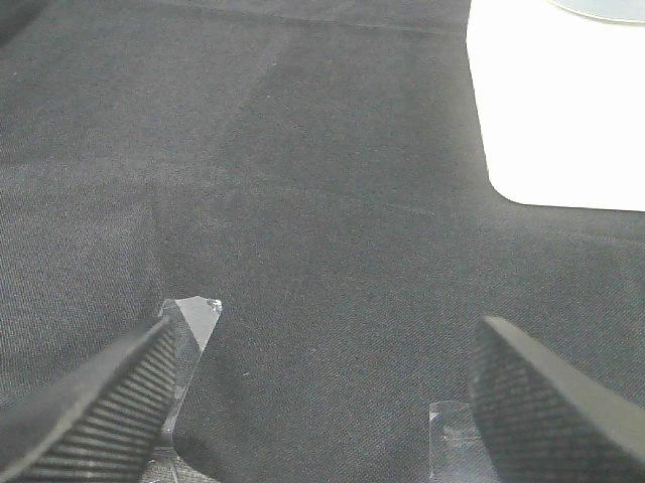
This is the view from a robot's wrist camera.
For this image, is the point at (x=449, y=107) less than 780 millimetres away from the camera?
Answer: yes
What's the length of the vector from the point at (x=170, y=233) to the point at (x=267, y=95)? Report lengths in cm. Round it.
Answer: around 21 centimetres
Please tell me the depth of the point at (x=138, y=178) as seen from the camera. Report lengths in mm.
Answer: around 491 millimetres
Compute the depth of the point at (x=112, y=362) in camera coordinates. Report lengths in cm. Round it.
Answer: around 9 centimetres
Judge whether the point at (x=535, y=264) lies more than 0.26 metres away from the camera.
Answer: yes
